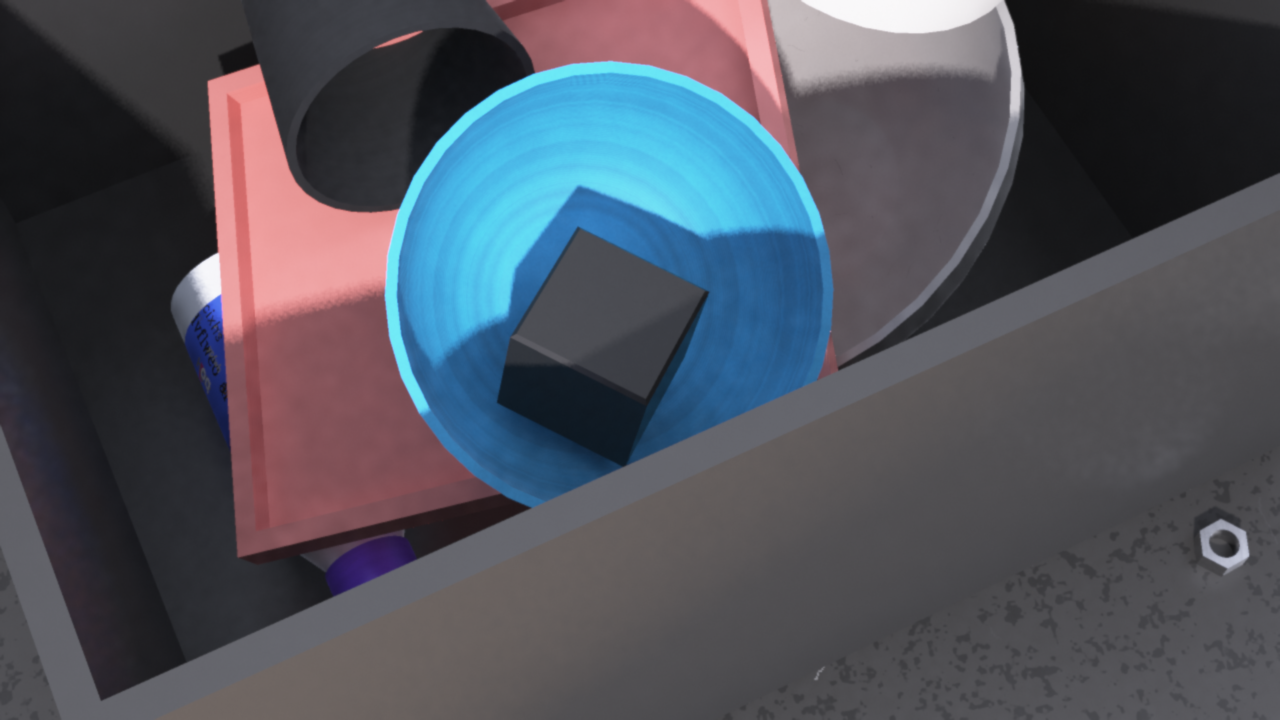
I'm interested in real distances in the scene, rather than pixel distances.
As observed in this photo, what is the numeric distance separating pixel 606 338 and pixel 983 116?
0.185 m

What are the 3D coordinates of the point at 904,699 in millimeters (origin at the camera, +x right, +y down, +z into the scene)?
(90, 115, 621)

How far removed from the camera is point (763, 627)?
0.550 metres

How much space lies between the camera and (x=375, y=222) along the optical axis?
24.12 inches

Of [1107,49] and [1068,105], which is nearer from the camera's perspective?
[1107,49]

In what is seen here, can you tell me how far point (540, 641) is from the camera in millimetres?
466

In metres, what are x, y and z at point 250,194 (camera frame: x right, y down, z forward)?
(-0.135, -0.057, 0.633)

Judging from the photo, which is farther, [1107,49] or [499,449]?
[1107,49]

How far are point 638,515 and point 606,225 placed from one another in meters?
0.146

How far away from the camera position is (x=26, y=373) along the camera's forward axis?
0.522 m

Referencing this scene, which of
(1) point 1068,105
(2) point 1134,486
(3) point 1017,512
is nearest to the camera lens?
(3) point 1017,512

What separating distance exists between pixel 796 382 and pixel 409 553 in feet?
0.515

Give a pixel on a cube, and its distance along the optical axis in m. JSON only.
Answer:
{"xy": [600, 346], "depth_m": 0.492}

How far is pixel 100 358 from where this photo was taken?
67.6 cm

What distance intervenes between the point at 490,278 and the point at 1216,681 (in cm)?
28.9

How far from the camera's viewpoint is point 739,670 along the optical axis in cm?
57.9

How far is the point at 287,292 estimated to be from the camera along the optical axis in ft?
2.021

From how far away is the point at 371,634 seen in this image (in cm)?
40.9
